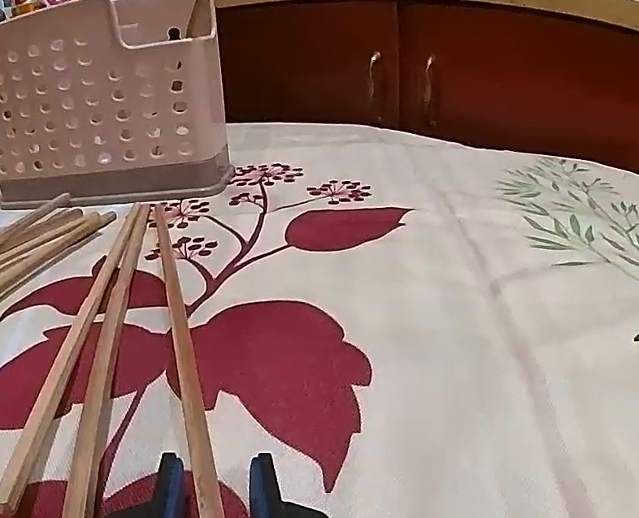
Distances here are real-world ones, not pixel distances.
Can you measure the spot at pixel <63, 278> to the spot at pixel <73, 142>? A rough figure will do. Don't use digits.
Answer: Thirteen centimetres.
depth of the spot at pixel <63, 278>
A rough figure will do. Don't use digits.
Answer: Twenty-three centimetres.
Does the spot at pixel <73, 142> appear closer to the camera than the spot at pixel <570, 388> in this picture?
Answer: No.
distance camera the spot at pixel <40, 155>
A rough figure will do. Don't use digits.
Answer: Thirty-two centimetres.
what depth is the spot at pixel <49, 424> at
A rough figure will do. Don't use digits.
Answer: Fourteen centimetres.
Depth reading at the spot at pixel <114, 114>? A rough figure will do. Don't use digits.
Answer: Thirty centimetres.
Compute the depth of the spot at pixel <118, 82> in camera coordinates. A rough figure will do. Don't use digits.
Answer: Twenty-nine centimetres.
